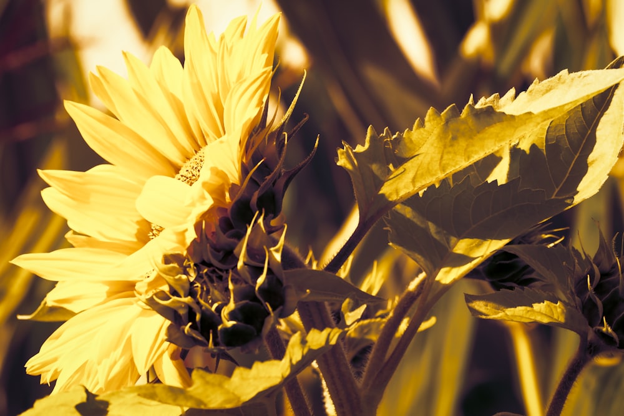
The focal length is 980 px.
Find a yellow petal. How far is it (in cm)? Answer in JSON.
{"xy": [201, 78], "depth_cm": 39.8}
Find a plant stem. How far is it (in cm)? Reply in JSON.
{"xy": [404, 341], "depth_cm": 36.8}
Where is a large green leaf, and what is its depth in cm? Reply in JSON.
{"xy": [528, 309], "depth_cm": 35.1}
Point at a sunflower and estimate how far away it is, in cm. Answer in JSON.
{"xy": [146, 199], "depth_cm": 37.5}
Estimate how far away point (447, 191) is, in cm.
36.9
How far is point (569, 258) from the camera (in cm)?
36.9
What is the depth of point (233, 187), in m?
0.367
